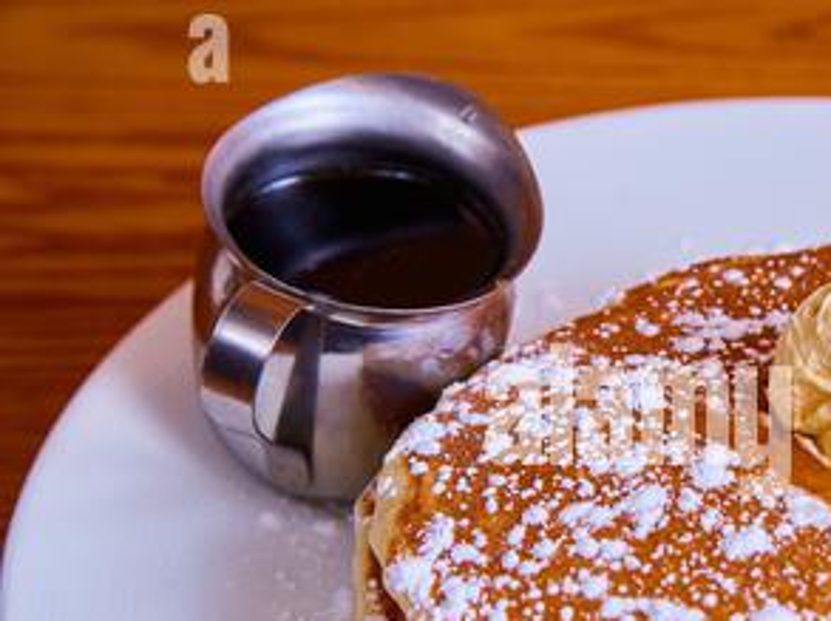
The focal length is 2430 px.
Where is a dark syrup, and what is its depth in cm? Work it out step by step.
Position in the image: (372, 236)
Edge pixels: (228, 222), (503, 250)
Size in the image = sqrt((503 - 228)^2 + (250 - 222)^2) = 276 px
True size: about 5.0 cm
Distance = focal length * true size / size in the image = 2430 * 5.0 / 276 = 44.0 cm
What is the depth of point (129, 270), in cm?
51.4
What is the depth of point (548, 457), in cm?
39.8
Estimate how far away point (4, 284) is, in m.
0.505
